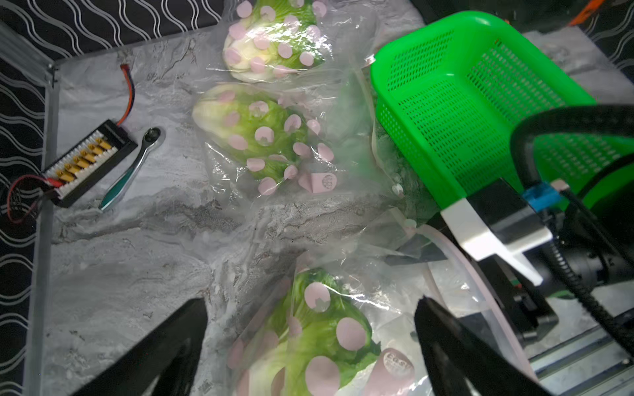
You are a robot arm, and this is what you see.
Work out how much farther pixel x=573, y=26 lies from the camera than pixel x=244, y=50 does. Tell me briefly.
by 140 millimetres
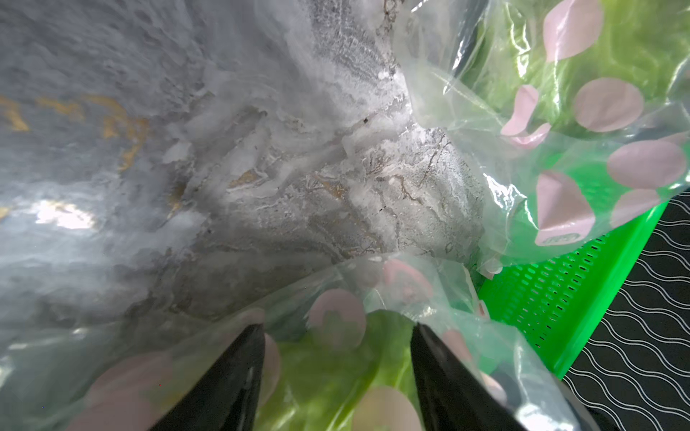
Work out how much farther pixel x=297, y=232 lies from the camera than pixel x=266, y=172 does. Tell me briefly.
by 22 millimetres
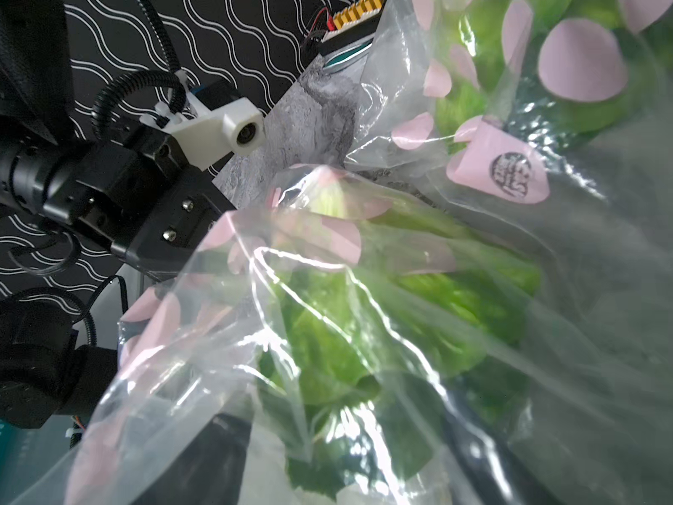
Work out how much farther pixel x=20, y=276 lies from the camera than pixel x=175, y=265 does. Tell me briefly.
by 326 millimetres
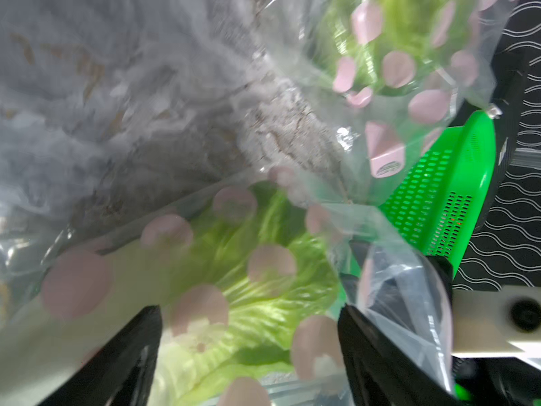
Work out how much farther pixel x=484, y=209 lies from the camera than pixel x=371, y=145 does. Tell me briefly.
by 468 millimetres
